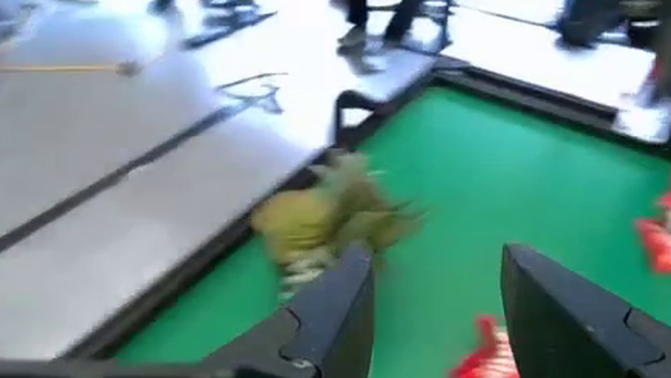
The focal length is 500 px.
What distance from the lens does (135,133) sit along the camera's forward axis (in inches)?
86.65

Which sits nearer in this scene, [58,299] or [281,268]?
[281,268]

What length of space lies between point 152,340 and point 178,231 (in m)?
1.36

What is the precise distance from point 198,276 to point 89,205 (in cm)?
156.1

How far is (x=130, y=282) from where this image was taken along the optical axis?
1548mm

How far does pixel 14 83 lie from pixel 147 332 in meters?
2.62

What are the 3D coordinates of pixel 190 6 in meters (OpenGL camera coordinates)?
(-0.951, 1.206, -3.351)

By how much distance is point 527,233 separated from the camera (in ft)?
1.66

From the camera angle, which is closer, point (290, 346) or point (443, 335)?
point (290, 346)

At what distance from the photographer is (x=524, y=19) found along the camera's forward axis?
125.40 inches

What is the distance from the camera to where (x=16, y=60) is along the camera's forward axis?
2.72 metres

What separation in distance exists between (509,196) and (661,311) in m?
0.19

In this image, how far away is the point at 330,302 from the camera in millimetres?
77

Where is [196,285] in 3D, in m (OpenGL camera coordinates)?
(-0.122, -0.086, -0.455)

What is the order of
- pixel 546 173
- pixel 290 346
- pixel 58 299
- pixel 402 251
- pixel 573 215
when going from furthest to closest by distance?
pixel 58 299 → pixel 546 173 → pixel 573 215 → pixel 402 251 → pixel 290 346

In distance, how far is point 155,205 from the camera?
5.991 feet

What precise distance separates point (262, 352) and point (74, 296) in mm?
1655

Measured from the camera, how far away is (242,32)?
3058 mm

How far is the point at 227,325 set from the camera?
42.3 centimetres

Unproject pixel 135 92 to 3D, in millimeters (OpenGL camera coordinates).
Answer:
(-961, 467, -2479)

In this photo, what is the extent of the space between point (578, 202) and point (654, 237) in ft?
0.28

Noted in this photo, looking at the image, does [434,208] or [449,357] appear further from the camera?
[434,208]

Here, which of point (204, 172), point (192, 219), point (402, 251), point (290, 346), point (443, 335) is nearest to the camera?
point (290, 346)
